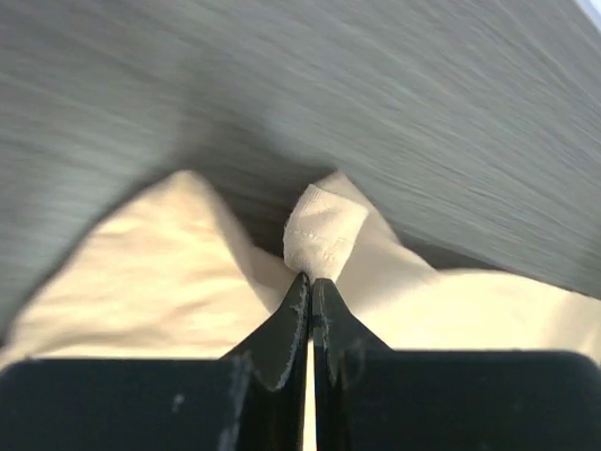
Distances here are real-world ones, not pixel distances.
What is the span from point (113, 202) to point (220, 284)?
0.082 meters

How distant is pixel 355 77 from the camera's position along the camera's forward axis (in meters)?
0.273

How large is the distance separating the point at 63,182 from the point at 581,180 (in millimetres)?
426

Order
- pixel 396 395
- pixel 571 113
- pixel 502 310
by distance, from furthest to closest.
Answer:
pixel 502 310
pixel 571 113
pixel 396 395

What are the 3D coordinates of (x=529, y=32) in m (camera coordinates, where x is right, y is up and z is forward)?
(0.169, 0.143, 0.317)

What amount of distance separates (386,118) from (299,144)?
6.4 centimetres

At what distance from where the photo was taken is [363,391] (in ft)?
0.115

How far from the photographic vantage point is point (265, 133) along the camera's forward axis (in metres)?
0.262

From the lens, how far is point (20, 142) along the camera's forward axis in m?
0.214

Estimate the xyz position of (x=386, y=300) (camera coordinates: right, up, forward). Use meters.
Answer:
(0.067, -0.058, 0.342)

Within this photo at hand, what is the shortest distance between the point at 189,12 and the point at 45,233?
0.135 m

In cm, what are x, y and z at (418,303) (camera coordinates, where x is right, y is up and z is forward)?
(9.8, -6.5, 36.2)

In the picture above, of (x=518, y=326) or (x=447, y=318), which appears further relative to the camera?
(x=518, y=326)

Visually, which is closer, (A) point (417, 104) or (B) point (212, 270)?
(B) point (212, 270)

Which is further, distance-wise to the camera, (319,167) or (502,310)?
(502,310)

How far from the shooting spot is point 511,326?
17.36 inches

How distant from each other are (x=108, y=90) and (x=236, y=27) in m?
0.073

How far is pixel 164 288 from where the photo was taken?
0.270 metres

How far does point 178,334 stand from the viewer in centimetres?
28.5

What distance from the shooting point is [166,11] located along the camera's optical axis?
219 mm

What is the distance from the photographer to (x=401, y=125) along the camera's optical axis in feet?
0.984

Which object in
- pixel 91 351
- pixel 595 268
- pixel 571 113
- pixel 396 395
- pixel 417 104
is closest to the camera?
pixel 396 395

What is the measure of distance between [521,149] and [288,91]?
215 mm
